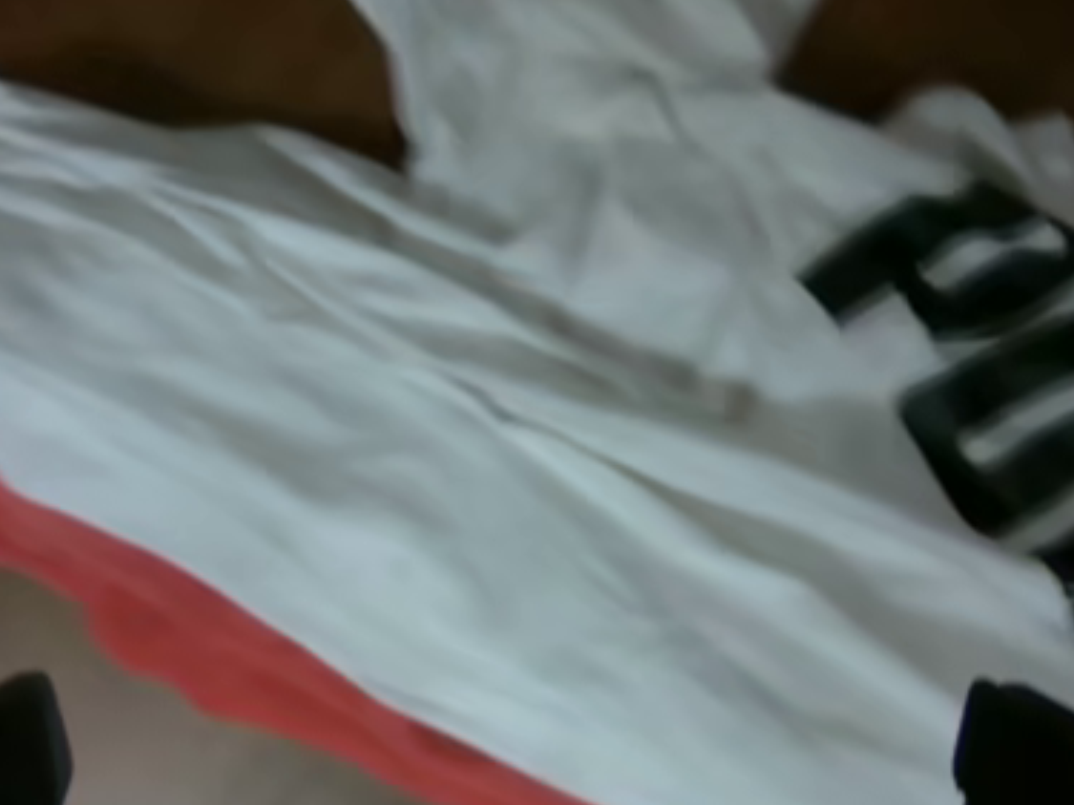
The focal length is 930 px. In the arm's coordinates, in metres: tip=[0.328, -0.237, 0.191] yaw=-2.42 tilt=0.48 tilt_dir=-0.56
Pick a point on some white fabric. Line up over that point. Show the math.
White fabric: pixel (468, 399)
Spot straight below the gripper: (623, 523)
Error right in the picture ≈ -0.045 m
Error up in the picture ≈ 0.035 m
Picture right, in the arm's axes = (cos(yaw), sin(yaw)) = (cos(-2.42), sin(-2.42)) = (-0.751, -0.661)
Picture up, in the arm's axes = (-sin(yaw), cos(yaw)) = (0.661, -0.751)
Move = error right × picture right + error up × picture up = -0.045 × (-0.751, -0.661) + 0.035 × (0.661, -0.751) = (0.057, 0.003) m
Target = tip + move = (0.328, -0.237) + (0.057, 0.003) = (0.385, -0.234) m
Distance to move = √(0.057² + 0.003²) = 0.057 m
Lined up before the move (within 0.02 m)? 0.057 ≥ 0.02, so no
